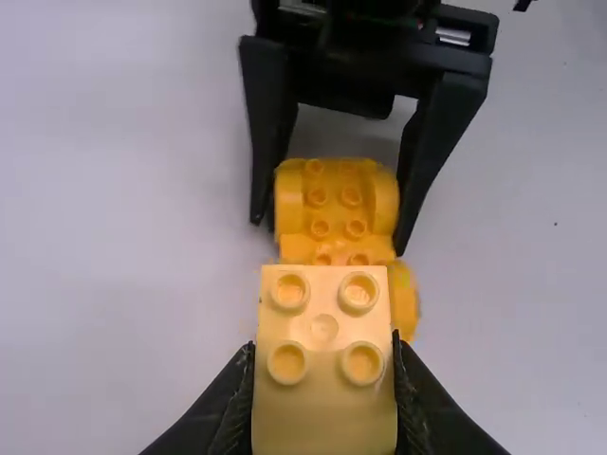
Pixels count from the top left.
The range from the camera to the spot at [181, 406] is 5.8 inches.
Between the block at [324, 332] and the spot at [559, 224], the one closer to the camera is the block at [324, 332].
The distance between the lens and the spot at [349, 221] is 6.4 inches.
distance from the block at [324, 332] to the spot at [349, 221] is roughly 3.2 inches
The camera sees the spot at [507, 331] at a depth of 7.1 inches.
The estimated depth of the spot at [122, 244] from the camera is 6.8 inches.
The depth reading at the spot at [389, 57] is 5.7 inches.
